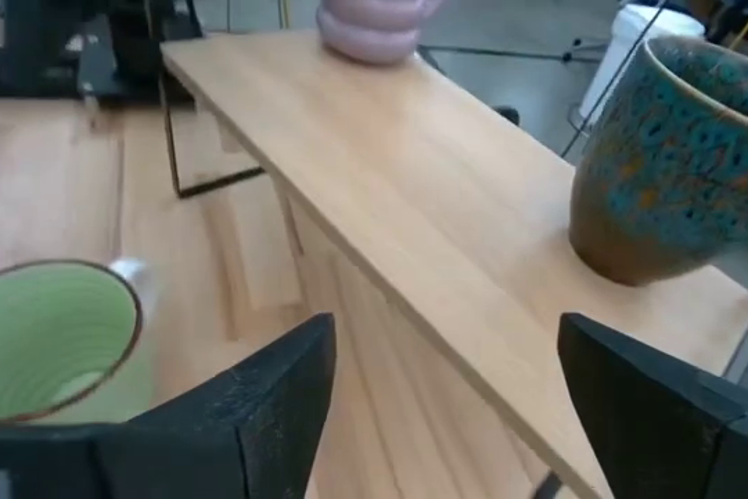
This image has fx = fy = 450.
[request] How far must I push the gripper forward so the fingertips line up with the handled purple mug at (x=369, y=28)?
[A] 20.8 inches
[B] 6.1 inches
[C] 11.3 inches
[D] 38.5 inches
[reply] C
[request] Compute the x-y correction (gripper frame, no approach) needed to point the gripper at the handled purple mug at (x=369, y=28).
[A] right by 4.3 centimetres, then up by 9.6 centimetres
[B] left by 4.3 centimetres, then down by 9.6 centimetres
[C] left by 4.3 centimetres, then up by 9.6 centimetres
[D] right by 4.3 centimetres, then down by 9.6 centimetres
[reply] C
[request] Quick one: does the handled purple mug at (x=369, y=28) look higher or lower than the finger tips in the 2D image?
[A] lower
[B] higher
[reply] B
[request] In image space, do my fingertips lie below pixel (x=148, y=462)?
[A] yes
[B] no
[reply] B
